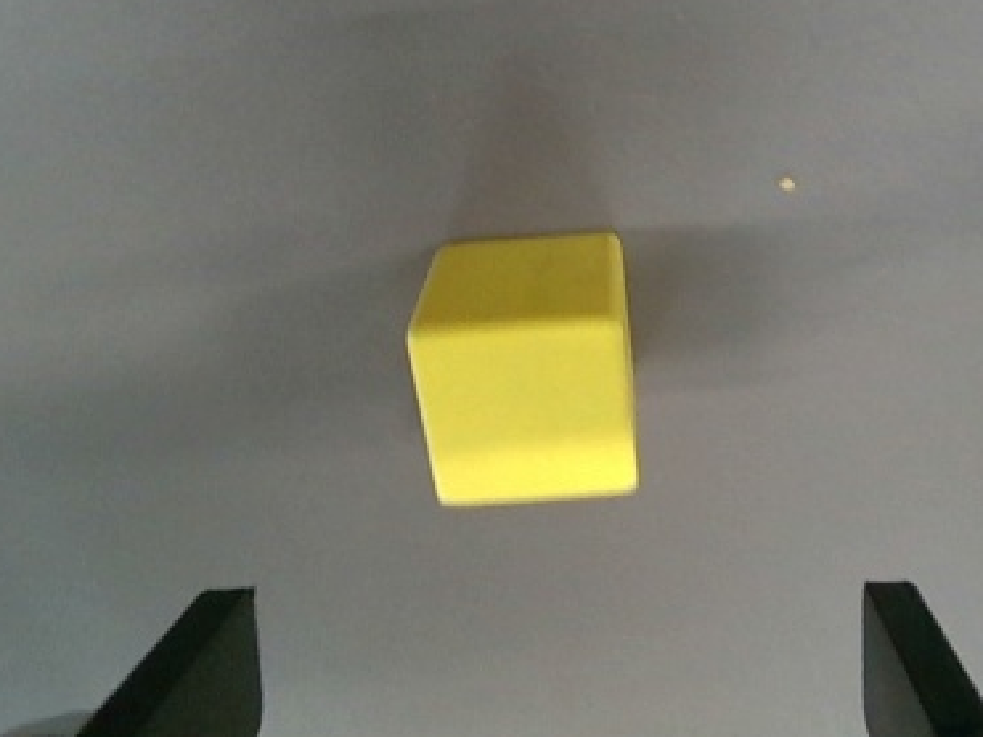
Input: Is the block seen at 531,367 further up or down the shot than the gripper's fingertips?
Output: Up
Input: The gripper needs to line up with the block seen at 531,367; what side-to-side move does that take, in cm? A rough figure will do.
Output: Left by 1 cm
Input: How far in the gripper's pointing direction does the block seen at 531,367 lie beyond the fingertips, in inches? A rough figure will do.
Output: Around 3 in
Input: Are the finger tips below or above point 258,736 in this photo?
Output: Above
